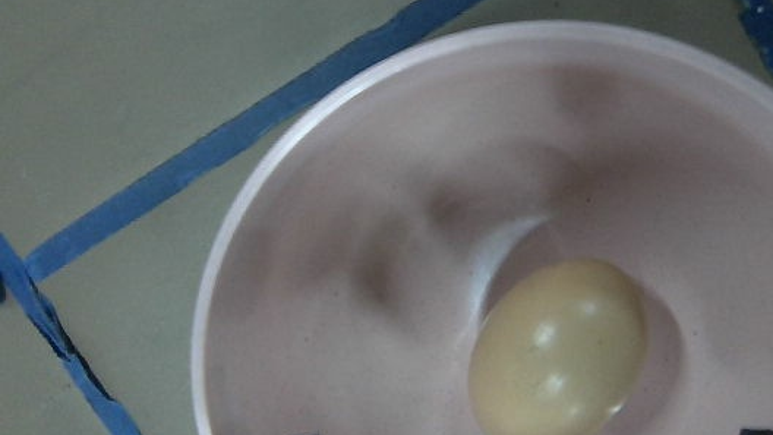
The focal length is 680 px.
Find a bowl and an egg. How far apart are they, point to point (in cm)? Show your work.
Bowl: at (492, 154), depth ≈ 18.5 cm
Egg: at (561, 346), depth ≈ 17.1 cm
Offset in the image plane ≈ 5.2 cm
Depth offset = 18.5 − 17.1 = 1.4 cm
Straight-line distance = √(offset in the image plane² + depth offset²) = √(5.2² + 1.4²) = 5.4 cm
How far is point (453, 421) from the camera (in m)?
0.203
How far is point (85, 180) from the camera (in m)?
0.208
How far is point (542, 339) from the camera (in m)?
0.172
